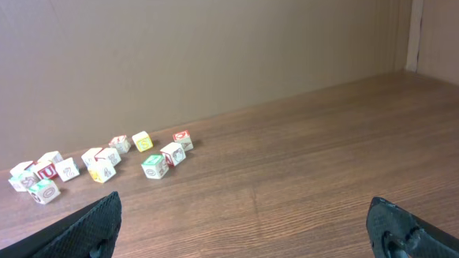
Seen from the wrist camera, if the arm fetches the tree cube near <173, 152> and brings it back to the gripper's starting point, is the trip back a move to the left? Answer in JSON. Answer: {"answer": "no"}
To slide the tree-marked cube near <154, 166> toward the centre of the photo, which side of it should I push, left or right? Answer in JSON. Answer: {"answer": "left"}
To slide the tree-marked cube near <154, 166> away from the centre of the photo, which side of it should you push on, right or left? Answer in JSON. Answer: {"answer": "right"}
